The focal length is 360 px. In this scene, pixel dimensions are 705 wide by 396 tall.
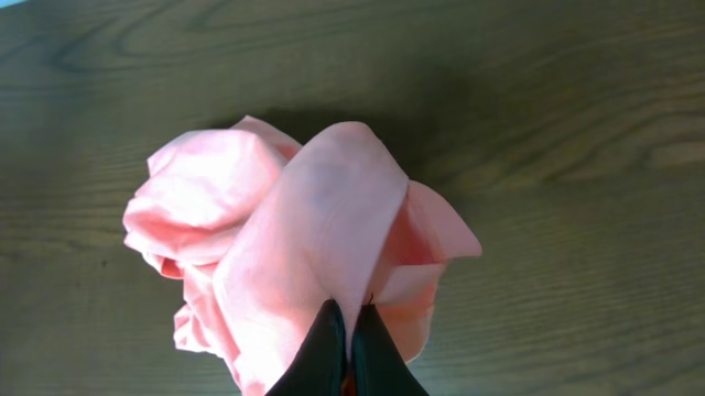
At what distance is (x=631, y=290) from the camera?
27.7 centimetres

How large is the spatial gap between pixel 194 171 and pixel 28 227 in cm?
27.4

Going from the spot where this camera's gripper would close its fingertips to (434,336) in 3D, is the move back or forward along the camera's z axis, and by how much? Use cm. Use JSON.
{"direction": "forward", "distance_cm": 20.5}

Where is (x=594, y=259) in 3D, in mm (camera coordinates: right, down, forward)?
(198, 51, 286)

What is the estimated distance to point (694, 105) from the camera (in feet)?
0.959

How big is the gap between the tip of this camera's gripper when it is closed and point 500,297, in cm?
24.2

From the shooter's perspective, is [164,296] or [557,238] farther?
[164,296]

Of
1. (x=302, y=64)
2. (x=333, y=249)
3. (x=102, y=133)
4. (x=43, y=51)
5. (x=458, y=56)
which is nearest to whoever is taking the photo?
(x=333, y=249)

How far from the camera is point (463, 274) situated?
11.97 inches

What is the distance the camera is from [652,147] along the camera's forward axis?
0.293 meters

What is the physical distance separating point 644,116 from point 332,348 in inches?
14.00

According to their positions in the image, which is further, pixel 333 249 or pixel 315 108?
pixel 315 108

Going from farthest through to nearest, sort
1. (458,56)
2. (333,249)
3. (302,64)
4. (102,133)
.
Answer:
(102,133) → (302,64) → (458,56) → (333,249)

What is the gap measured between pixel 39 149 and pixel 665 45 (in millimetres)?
660

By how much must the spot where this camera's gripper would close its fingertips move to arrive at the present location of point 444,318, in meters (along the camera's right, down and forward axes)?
(0.081, 0.068, 0.206)

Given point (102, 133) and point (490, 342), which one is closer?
point (490, 342)

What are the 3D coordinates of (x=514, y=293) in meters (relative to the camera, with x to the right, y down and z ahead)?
(0.137, 0.080, 0.293)

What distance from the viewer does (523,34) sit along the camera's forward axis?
0.332 meters

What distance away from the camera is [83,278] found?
37.9 centimetres

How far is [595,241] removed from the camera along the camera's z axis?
0.946 feet

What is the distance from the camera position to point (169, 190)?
0.296 m

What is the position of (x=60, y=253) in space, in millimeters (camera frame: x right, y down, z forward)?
(-319, 63, 391)

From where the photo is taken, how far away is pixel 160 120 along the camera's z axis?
396mm

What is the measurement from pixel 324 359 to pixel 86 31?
55.4 centimetres

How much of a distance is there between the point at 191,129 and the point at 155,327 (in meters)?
0.207

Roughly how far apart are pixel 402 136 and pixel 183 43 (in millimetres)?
280

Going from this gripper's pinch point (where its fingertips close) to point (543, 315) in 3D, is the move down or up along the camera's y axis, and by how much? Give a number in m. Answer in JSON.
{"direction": "down", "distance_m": 0.061}
